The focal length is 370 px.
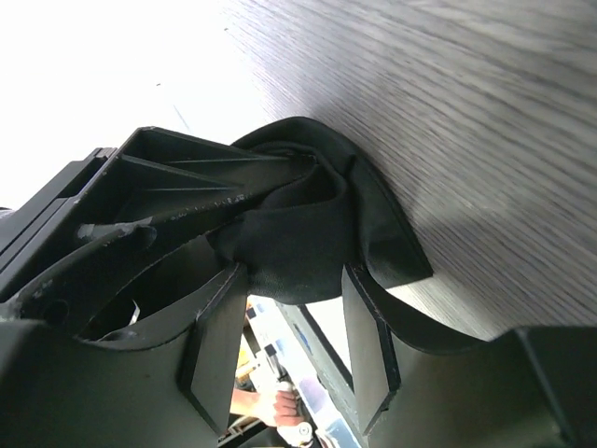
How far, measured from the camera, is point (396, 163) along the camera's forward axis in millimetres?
117

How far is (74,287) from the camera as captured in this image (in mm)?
101

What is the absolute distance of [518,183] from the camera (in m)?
0.079

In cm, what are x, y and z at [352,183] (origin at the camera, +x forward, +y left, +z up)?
(13.8, -2.0, 1.5)

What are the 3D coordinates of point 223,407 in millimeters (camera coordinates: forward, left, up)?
(101, 21, -51)

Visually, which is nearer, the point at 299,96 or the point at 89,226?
the point at 89,226

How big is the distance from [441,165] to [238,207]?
0.245ft

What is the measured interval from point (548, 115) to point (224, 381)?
0.099 metres

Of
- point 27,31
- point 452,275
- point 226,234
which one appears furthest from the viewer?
point 27,31

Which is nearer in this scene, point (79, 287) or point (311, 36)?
point (79, 287)

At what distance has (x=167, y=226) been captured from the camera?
0.124 metres

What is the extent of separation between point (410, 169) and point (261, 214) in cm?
5.7

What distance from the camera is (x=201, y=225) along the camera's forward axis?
13.3cm

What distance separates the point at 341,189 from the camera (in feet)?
0.459

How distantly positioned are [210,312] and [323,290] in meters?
0.073

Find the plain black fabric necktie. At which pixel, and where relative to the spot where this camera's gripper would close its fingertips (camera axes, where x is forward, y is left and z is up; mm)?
(298, 233), offset (-9, -2, 14)

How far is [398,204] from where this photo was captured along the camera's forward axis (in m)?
0.126

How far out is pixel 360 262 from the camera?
15.0cm
